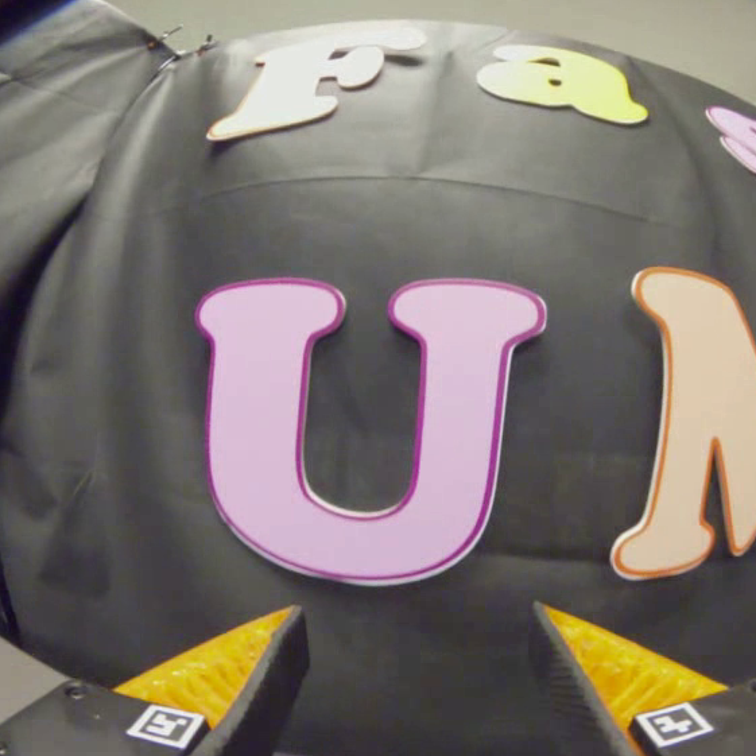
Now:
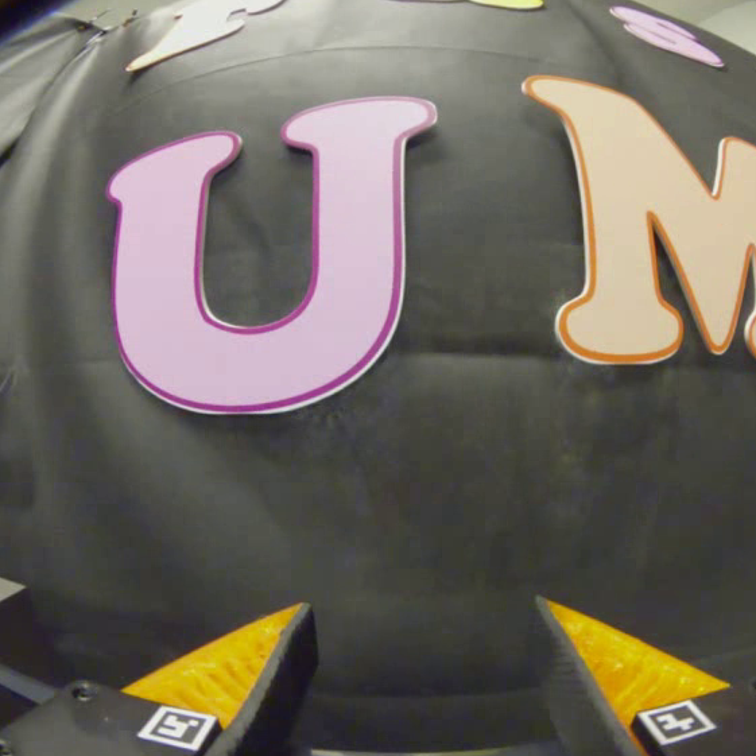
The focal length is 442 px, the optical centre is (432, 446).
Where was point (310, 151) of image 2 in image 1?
[418, 341]
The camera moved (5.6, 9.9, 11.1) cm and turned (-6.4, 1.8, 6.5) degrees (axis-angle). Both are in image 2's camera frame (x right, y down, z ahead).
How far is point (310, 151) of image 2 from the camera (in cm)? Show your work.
Same point in image 1: (418, 341)
Lens distortion: too large to triangulate
Depth: about 25.1 cm
